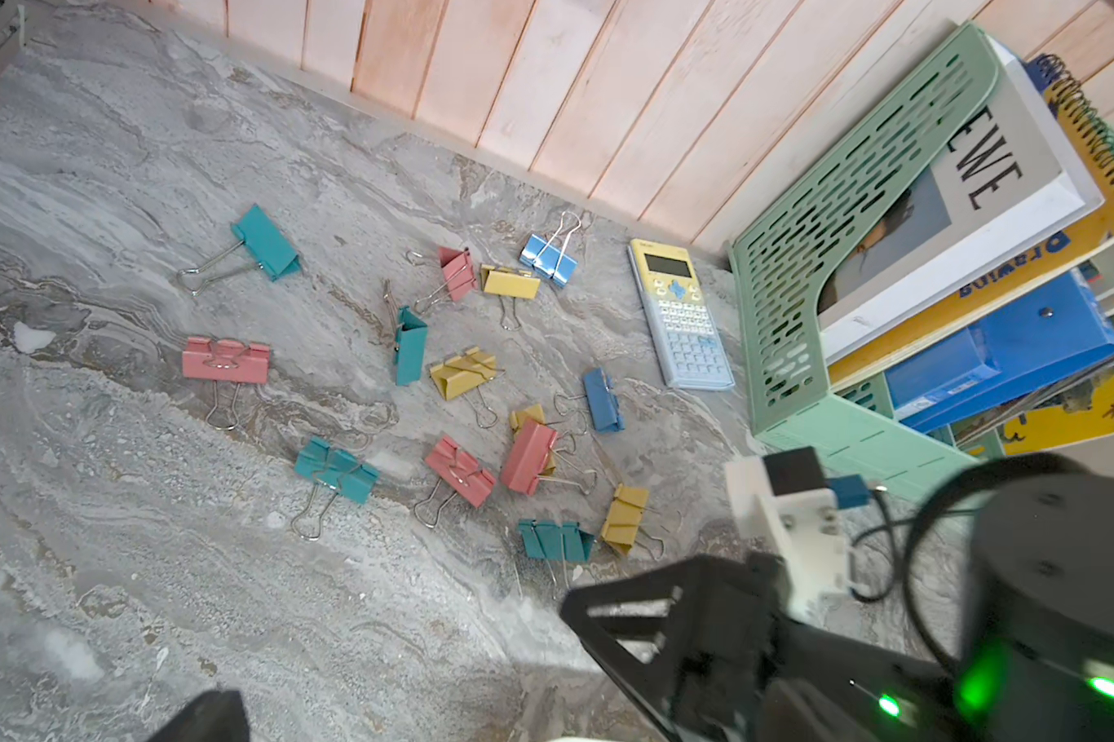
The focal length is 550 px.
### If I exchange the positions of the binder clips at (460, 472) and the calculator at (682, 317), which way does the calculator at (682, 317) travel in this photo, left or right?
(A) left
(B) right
A

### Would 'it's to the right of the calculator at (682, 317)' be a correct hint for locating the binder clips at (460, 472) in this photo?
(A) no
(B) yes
A

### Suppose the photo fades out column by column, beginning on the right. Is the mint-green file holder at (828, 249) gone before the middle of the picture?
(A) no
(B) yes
B

